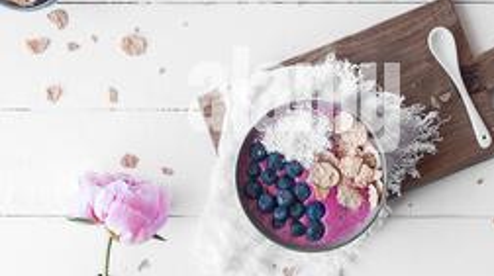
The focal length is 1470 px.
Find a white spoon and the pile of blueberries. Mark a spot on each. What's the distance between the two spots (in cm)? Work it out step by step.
White spoon: pixel (451, 69), depth: about 135.5 cm
Pile of blueberries: pixel (283, 192), depth: about 130.4 cm
Difference in the image plane: about 19.1 cm
Depth difference = 135.5 - 130.4 = 5.1 cm
Total distance = sqrt(difference in the image plane^2 + depth difference^2) = sqrt(19.1^2 + 5.1^2) = 19.8 cm
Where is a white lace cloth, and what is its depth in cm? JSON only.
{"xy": [224, 200], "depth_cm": 135.5}
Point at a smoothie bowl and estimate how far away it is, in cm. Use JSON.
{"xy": [310, 177], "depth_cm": 129.9}
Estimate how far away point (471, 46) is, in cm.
137.1
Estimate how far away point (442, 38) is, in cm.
135.7
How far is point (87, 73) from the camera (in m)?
1.376
